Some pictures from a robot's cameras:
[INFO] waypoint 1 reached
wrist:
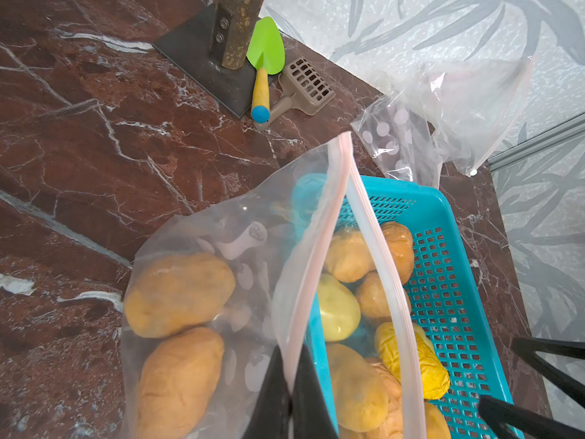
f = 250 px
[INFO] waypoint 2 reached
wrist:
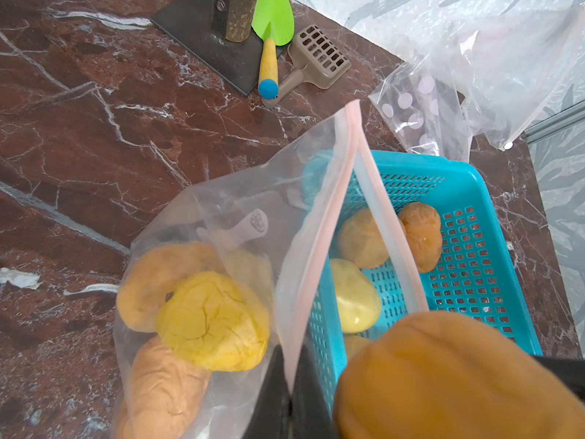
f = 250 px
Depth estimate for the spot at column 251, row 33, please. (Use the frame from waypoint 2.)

358 mm

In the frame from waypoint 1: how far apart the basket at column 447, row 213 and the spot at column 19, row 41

544 mm

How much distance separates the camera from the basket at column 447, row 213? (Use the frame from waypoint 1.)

352 mm

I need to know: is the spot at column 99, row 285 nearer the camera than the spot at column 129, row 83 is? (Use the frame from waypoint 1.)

yes

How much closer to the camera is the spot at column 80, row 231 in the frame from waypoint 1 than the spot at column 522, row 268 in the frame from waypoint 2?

257 mm

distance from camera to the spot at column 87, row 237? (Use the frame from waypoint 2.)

224 mm

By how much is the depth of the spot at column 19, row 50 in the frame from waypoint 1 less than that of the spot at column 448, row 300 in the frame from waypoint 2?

89 mm

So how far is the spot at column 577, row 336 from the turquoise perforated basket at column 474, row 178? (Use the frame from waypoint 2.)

480 mm

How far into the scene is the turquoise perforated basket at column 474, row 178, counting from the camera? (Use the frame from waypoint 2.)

312 mm

